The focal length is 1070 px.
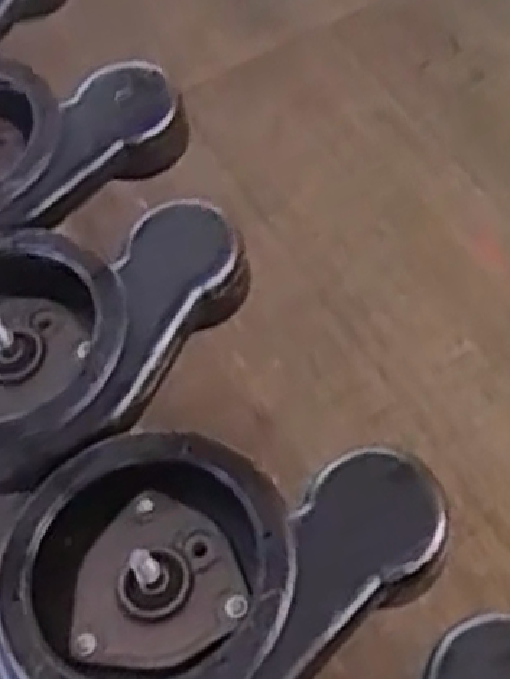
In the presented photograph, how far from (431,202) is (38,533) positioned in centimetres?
40.2

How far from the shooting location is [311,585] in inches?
15.43

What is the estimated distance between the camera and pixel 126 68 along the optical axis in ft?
1.84

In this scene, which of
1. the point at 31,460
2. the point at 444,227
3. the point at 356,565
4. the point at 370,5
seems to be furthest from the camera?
the point at 370,5

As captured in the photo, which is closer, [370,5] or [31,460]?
[31,460]

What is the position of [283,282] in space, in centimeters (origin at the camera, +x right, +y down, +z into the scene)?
(1.9, -3.8, 69.9)

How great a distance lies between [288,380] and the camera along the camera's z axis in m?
0.66

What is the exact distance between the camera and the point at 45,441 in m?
0.44

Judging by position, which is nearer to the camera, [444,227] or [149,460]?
[149,460]

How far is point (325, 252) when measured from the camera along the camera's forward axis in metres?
0.71

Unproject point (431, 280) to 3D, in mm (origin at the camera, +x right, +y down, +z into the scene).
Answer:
(114, -38, 685)

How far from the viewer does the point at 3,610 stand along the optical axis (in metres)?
0.41

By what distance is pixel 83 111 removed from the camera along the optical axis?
54.4 cm

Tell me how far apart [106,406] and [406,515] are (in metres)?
0.13

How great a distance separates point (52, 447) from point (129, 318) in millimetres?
63

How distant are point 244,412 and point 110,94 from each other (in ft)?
0.70

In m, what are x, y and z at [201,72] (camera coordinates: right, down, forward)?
(-0.042, -0.211, 0.832)

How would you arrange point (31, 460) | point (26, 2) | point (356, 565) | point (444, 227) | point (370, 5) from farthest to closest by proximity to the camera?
1. point (370, 5)
2. point (444, 227)
3. point (26, 2)
4. point (31, 460)
5. point (356, 565)

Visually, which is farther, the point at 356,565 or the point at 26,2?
the point at 26,2

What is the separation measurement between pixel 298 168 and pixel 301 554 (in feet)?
1.32

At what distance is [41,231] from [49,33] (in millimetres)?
442

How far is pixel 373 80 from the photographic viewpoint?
2.571 ft

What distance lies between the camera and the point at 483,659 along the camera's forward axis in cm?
37.2
